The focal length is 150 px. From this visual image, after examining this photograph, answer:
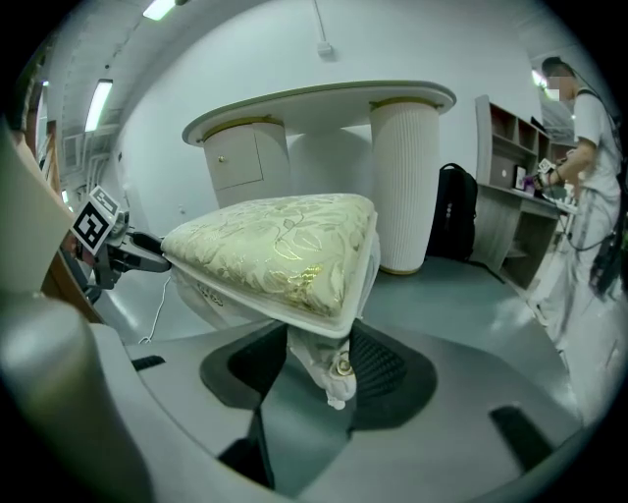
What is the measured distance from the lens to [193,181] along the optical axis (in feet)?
3.47

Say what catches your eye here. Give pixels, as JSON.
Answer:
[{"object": "black backpack", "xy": [457, 212]}, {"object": "person", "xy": [578, 147]}]
